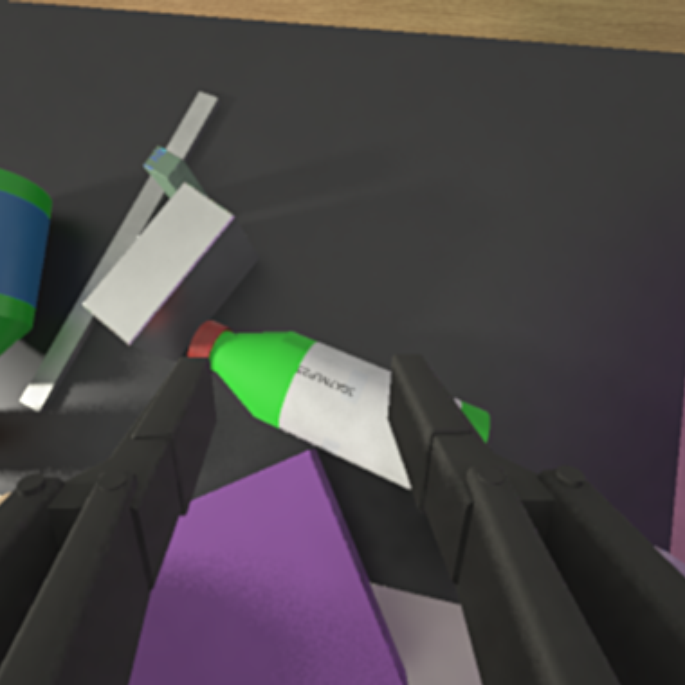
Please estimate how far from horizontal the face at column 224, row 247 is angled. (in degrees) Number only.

90

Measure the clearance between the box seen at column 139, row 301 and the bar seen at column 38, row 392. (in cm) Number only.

3.2

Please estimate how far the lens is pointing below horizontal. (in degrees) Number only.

78

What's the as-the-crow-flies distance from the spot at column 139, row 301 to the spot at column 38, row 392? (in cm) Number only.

12.5

